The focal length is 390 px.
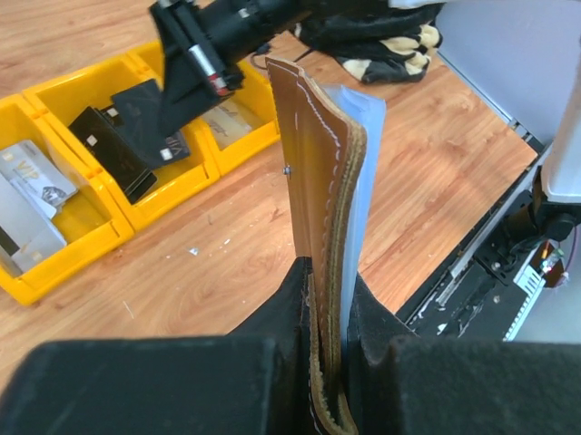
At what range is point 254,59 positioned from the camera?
64.1cm

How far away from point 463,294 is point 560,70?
50.0 cm

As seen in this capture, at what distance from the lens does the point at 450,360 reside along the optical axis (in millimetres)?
32

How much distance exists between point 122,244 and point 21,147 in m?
0.153

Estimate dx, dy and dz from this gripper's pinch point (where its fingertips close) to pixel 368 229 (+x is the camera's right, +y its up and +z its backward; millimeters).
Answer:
(96, 3, -404)

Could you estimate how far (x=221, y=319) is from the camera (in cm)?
45.6

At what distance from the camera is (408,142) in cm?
64.6

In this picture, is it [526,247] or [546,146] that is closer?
[526,247]

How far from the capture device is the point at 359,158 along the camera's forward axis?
85 millimetres

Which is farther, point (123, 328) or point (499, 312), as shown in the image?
point (499, 312)

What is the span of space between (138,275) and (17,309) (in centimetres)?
11.2

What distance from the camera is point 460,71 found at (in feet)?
2.758

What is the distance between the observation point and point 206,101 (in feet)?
1.330

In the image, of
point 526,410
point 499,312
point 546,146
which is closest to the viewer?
point 526,410

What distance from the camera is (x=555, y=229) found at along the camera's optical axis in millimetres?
500

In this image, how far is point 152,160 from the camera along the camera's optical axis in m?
0.490

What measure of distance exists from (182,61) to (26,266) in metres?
0.261

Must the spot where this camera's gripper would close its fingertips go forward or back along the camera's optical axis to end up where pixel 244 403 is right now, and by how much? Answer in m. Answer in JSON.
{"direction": "back", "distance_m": 0.115}

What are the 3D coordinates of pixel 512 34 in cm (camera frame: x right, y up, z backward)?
(43.6, 36.1, -72.5)

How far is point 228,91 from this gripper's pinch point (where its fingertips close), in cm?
28.4

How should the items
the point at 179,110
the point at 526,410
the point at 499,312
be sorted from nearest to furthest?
the point at 526,410, the point at 179,110, the point at 499,312

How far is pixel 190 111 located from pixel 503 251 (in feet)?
1.628

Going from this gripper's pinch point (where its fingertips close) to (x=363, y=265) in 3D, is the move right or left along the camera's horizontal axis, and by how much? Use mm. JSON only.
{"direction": "right", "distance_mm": 84}

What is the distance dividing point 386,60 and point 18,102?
54.1cm

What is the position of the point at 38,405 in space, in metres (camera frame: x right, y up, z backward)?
(-0.020, -0.015, -0.033)

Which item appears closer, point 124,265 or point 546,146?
point 124,265

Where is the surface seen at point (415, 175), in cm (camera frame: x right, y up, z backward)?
(20.2, 6.8, -61.7)
